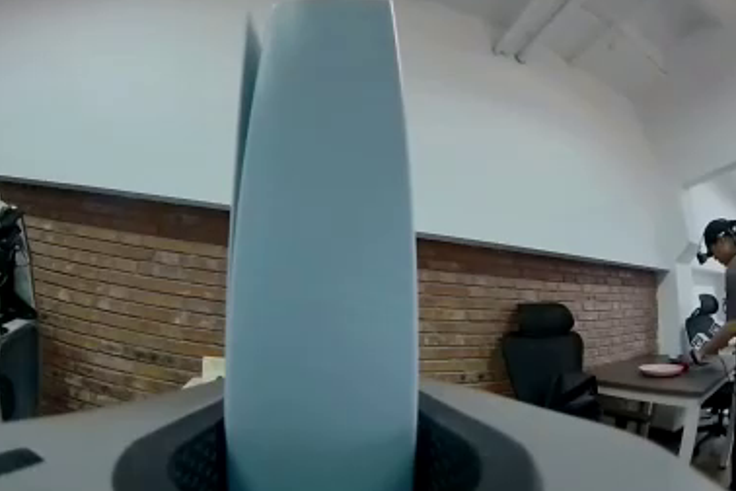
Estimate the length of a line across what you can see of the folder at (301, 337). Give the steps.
Physical size ~ 5.1 cm
Edge pixels: (228, 337), (417, 337)
Size in the image = 417 - 228 = 189 px
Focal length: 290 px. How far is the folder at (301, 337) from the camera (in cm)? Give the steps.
Distance = focal length * physical size / size in the image = 290 * 5.1 / 189 = 7.8 cm
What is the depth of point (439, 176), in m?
1.282
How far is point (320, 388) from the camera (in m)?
0.072
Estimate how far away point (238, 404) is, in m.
0.070
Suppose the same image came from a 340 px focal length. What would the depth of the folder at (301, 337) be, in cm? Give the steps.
Distance = focal length * physical size / size in the image = 340 * 5.1 / 189 = 9.2 cm
